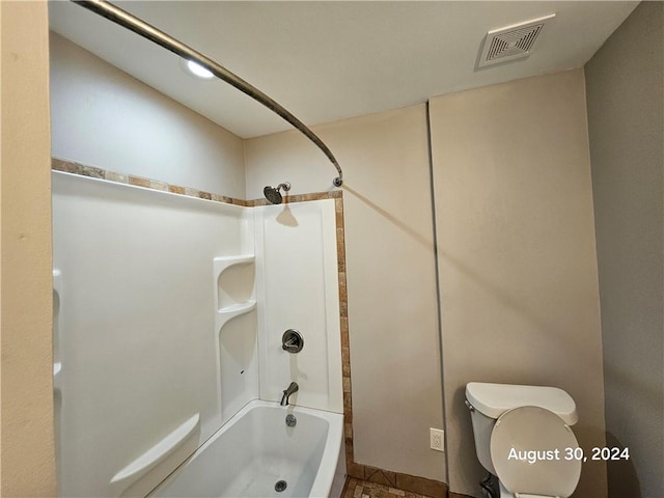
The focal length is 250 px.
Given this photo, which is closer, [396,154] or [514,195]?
[514,195]

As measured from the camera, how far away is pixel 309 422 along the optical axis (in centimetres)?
156

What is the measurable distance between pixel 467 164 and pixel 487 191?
178 millimetres

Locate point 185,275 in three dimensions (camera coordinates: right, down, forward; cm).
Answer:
(-77, 14, 128)

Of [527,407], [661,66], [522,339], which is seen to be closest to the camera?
[661,66]

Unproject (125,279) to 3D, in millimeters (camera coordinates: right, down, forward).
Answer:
(-862, 127, 1021)

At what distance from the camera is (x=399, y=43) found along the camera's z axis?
100 cm

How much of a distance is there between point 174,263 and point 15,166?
0.93 metres

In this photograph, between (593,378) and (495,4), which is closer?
(495,4)

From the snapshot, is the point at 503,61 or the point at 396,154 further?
the point at 396,154

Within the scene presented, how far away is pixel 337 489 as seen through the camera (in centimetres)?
131

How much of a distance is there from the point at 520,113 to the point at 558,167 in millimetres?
331

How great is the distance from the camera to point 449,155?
4.41 ft

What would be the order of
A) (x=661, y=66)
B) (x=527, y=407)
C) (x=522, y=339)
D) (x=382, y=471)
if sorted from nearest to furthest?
(x=661, y=66), (x=527, y=407), (x=522, y=339), (x=382, y=471)

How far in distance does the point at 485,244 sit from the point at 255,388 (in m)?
1.74

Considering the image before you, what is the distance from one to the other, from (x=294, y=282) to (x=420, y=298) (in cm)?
82

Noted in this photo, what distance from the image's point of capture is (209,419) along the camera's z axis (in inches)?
54.7

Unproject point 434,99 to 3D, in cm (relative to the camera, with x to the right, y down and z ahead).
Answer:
(57, -84, 137)

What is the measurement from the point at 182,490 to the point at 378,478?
1066 mm

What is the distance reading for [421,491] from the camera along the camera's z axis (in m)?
1.40

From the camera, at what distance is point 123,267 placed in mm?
1020

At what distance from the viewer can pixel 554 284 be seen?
1.21 meters

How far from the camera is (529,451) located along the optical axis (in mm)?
1039
